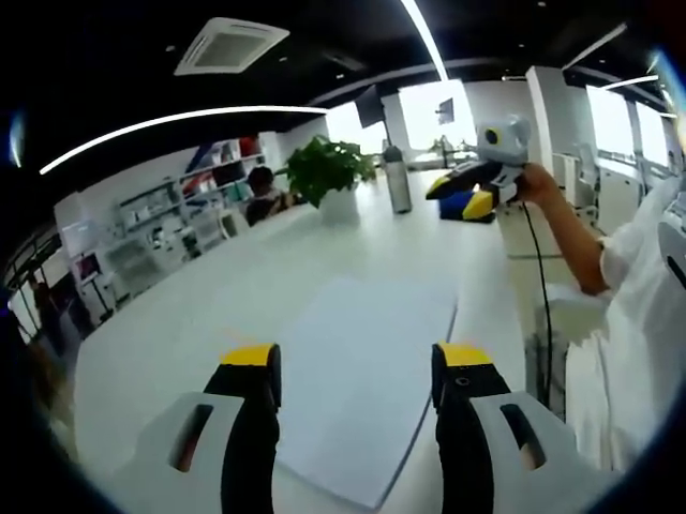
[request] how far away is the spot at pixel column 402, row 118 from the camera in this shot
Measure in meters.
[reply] 4.58 m
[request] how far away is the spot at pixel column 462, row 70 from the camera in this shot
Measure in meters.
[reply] 3.50 m
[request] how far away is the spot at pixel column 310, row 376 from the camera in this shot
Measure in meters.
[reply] 0.25 m
